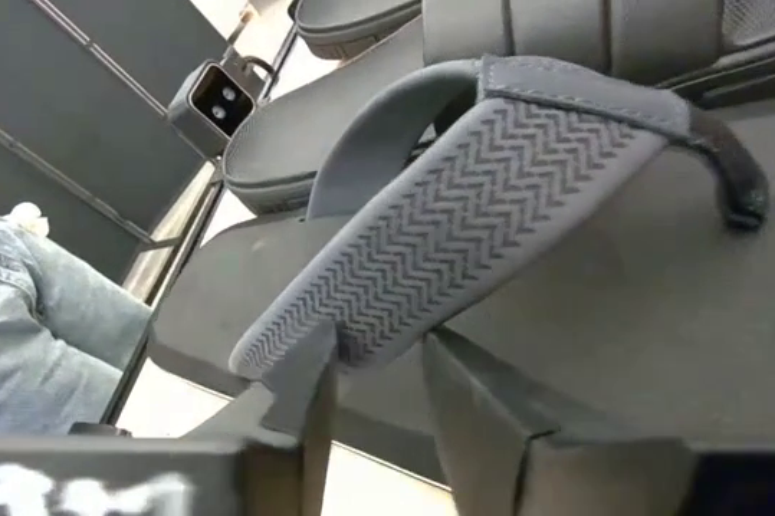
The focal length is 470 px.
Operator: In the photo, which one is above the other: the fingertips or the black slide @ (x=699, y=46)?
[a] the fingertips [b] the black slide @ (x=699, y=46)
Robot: [b] the black slide @ (x=699, y=46)
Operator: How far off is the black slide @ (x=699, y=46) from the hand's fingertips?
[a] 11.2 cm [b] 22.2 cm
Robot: [a] 11.2 cm
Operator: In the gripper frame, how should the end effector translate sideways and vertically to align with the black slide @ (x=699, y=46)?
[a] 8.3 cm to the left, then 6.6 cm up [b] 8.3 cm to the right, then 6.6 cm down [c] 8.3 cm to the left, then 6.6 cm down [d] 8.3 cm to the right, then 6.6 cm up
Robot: [d] 8.3 cm to the right, then 6.6 cm up
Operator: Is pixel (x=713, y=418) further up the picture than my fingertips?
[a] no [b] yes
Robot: [a] no
